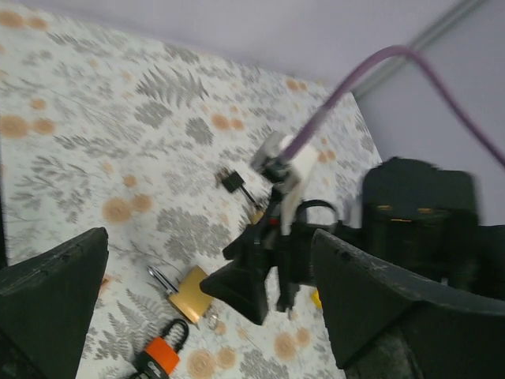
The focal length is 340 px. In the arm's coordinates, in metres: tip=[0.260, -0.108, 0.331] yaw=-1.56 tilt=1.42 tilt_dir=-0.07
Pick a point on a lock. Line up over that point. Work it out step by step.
Lock: at (157, 359)
Going straight down, the gripper lands at: (77, 329)
Offset right in the picture ≈ 0.093 m
Offset up in the picture ≈ -0.030 m
Picture right, in the arm's axes = (cos(yaw), sin(yaw)) = (cos(-1.56), sin(-1.56)) = (0.011, -1.000)
Picture up, in the arm's axes = (-sin(yaw), cos(yaw)) = (1.000, 0.011)
Move = offset right · picture right + offset up · picture up = 0.093 · (0.011, -1.000) + (-0.030) · (1.000, 0.011) = (-0.029, -0.093) m
Goal = tip + move = (0.260, -0.108) + (-0.029, -0.093) = (0.231, -0.201) m
Distance to move = √((-0.029)² + (-0.093)²) = 0.097 m
Lined up before moving (within 0.02 m)? 0.097 ≥ 0.02, so no
